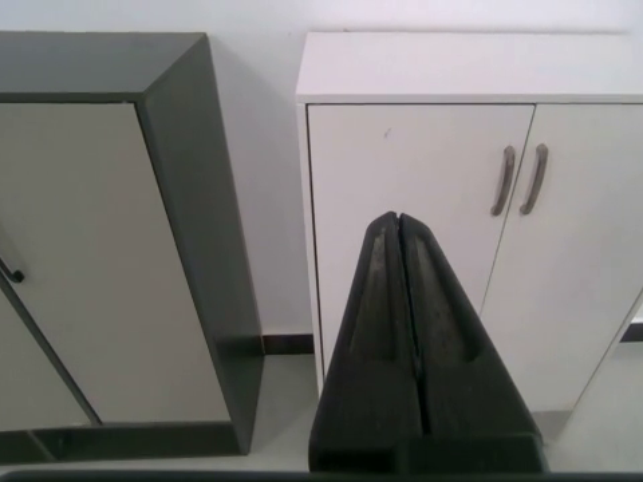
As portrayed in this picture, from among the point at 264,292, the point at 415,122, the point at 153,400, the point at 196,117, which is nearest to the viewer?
the point at 415,122

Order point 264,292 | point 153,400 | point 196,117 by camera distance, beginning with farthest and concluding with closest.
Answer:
point 264,292, point 153,400, point 196,117

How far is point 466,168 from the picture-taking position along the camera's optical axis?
49.0 centimetres

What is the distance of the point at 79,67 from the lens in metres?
0.53

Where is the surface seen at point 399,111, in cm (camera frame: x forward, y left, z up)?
(45.4, -8.0, 13.2)

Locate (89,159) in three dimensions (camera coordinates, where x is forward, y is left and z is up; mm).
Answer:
(503, 247, 86)

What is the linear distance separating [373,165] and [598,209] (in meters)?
0.28

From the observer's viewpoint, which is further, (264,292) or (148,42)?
(264,292)

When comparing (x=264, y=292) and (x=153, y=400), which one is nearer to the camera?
(x=153, y=400)

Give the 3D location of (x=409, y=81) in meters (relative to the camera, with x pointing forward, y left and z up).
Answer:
(0.475, -0.094, 0.171)

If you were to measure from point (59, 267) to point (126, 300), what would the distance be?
0.09 meters

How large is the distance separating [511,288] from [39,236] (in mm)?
605

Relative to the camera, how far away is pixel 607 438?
0.88m

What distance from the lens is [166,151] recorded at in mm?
515

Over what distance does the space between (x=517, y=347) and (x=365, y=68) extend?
0.48 meters

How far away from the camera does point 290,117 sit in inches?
29.17

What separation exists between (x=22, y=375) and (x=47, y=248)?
0.29 m

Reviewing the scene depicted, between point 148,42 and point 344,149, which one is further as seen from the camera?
point 148,42

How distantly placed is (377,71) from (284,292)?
0.59 metres

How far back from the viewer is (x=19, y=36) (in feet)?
2.16

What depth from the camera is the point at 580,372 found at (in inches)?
28.07

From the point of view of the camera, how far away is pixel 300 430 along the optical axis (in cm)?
95.8

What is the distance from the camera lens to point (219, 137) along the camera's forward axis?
2.348 ft
